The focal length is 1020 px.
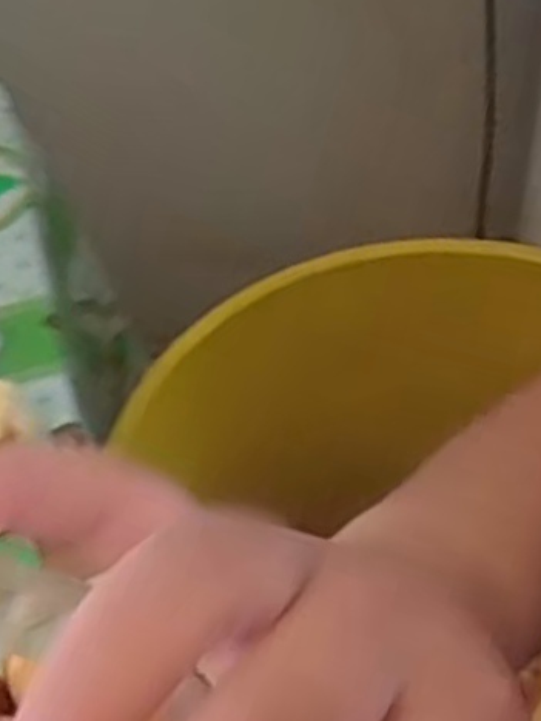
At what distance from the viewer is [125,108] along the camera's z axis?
129.0cm

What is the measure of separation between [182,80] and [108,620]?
3.802 ft

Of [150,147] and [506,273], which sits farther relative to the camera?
[150,147]

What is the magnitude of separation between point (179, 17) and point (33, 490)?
3.547ft

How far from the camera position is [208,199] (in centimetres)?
137.8

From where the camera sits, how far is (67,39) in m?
1.227

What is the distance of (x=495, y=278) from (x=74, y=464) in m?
0.630

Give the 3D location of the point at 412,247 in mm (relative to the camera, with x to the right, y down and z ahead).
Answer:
(102, -80, 748)

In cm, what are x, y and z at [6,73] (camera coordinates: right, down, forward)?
(-31.4, -33.8, 129.5)

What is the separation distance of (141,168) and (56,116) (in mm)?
118

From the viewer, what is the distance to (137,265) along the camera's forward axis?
147.1 centimetres

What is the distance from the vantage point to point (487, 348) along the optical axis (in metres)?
0.820

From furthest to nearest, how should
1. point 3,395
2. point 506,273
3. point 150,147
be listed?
point 150,147 > point 506,273 > point 3,395

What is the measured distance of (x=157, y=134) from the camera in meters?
1.314

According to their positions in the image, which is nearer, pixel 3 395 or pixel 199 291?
pixel 3 395

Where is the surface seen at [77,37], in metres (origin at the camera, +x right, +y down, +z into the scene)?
(-0.216, -0.359, 1.224)

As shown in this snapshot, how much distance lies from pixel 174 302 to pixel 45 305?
35.09 inches

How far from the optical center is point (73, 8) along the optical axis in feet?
3.903

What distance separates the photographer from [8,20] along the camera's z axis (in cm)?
123.9

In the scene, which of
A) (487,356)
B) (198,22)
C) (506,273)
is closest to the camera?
(506,273)

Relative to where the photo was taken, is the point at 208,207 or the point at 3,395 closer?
the point at 3,395

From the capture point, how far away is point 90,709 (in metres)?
0.124
